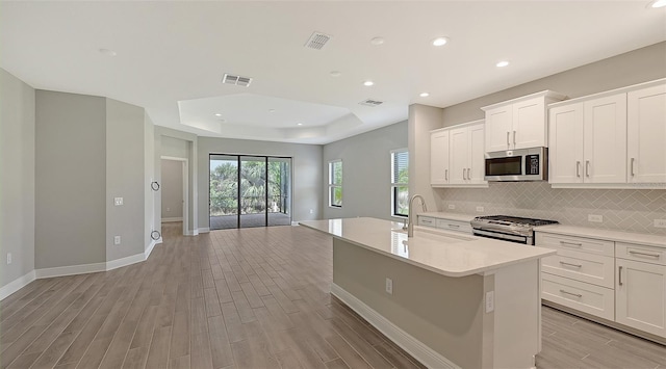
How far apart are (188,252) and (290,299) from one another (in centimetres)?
338

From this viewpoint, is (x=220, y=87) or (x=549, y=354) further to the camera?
(x=220, y=87)

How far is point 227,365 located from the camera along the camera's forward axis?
7.17ft

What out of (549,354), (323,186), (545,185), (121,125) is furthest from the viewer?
(323,186)

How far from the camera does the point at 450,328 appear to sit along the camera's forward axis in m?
2.01

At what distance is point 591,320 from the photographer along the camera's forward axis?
9.29 ft

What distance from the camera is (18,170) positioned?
3.74 m

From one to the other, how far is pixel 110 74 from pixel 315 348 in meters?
3.87

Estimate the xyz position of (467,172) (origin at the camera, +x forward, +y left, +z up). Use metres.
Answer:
(4.41, -2.02, 0.19)

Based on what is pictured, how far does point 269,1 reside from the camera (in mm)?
2182

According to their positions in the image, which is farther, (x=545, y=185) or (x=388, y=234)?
(x=545, y=185)

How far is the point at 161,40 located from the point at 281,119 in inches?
186

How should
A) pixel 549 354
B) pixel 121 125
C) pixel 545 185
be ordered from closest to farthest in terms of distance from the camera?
1. pixel 549 354
2. pixel 545 185
3. pixel 121 125

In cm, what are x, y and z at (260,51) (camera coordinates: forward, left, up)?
(299, 73, 135)

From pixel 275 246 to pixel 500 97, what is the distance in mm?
4879

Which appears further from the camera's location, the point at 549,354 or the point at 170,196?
the point at 170,196

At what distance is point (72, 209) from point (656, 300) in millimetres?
6800

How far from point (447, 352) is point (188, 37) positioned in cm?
333

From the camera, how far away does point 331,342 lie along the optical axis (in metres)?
2.48

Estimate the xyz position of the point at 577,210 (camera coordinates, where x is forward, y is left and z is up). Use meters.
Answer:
(3.39, -2.80, -0.30)

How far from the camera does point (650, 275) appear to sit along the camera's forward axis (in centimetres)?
246

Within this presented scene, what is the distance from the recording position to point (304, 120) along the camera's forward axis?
24.9 ft

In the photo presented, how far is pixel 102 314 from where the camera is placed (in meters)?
3.04
